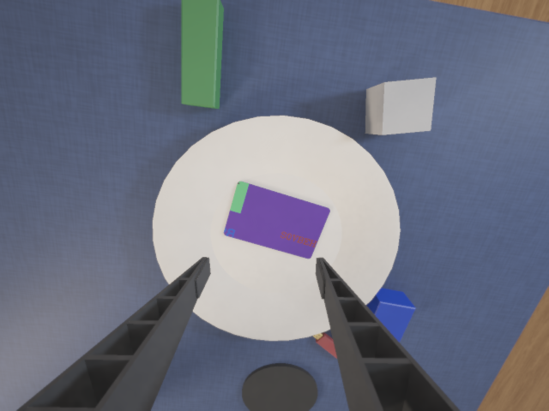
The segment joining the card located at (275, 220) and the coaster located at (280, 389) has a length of 21.5cm.
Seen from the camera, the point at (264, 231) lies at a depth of 22.7cm.
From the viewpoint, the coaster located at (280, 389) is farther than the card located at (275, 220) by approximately 6.8cm.
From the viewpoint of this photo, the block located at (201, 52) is 17.1cm away.
